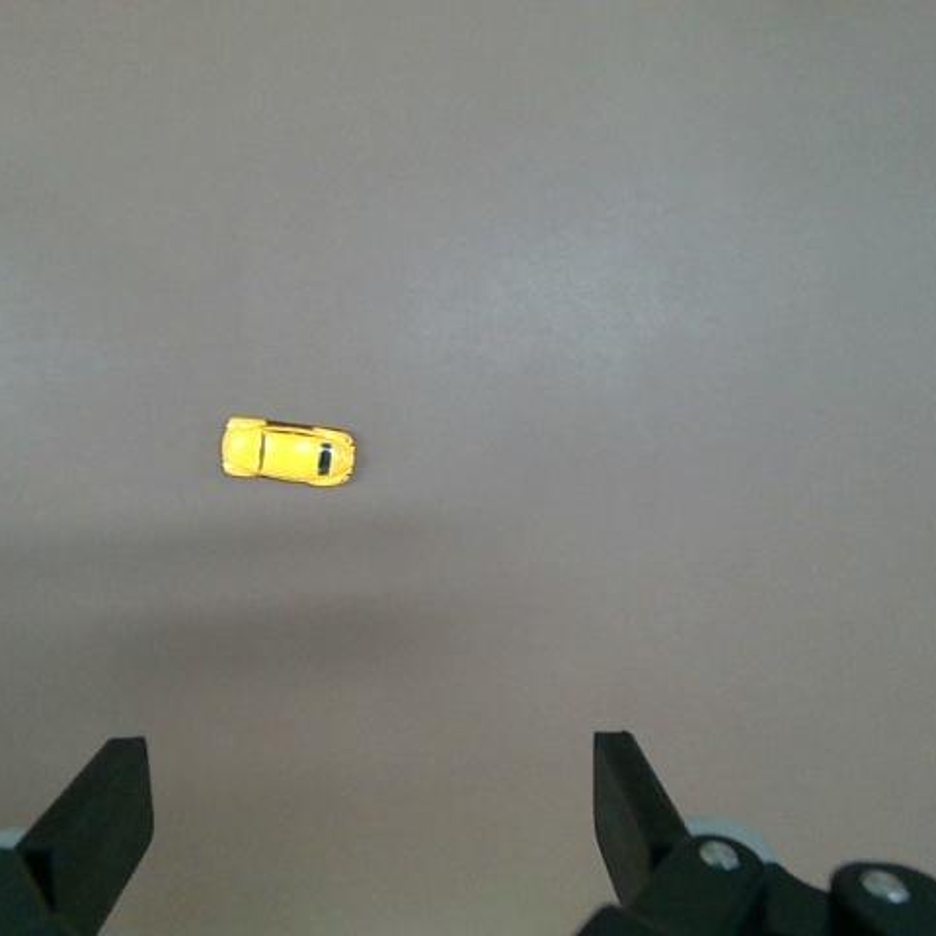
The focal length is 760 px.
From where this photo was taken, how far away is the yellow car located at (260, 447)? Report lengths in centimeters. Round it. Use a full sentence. From where the picture was taken, the yellow car located at (260, 447) is about 58 cm away.
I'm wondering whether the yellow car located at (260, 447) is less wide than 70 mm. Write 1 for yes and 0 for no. 1
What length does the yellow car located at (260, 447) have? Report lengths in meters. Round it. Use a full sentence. At its longest, the yellow car located at (260, 447) measures roughly 0.10 m.
